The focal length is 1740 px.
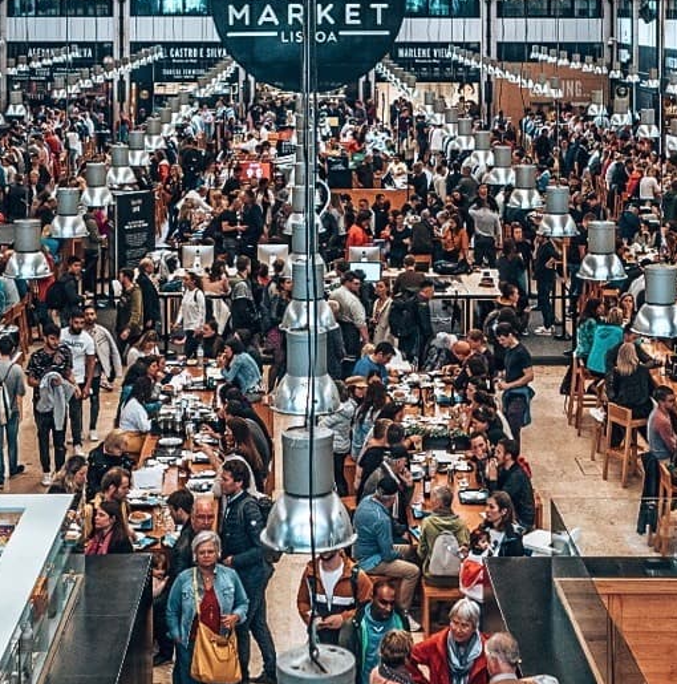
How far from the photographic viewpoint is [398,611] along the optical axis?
23.5 feet

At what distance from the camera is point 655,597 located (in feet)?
26.2

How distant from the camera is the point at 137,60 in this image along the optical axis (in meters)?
33.6

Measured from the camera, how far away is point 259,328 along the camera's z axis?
14.4 m

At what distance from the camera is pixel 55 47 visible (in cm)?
4143

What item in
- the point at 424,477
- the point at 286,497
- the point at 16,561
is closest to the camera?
the point at 286,497

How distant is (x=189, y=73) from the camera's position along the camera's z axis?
121 feet

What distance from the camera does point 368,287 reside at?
15.4 m

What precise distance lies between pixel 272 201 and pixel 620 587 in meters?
13.5

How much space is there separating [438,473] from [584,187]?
1471cm

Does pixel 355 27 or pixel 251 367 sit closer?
pixel 355 27

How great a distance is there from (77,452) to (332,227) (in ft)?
19.3

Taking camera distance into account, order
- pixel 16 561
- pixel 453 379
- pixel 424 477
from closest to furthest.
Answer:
pixel 16 561 < pixel 424 477 < pixel 453 379

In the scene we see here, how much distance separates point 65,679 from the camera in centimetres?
696

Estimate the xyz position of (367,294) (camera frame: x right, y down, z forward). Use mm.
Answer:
(251, -420, 15255)

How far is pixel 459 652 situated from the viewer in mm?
6834

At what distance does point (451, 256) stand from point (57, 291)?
4.66 m

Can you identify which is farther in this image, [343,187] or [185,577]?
[343,187]

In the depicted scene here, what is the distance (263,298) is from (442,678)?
818 cm

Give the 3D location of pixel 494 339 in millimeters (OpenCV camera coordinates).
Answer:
(1205, -21, 13430)

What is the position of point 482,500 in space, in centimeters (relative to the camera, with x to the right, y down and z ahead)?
(83, 91, 1003)

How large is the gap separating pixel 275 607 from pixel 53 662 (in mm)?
2842

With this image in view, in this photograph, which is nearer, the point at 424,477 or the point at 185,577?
the point at 185,577
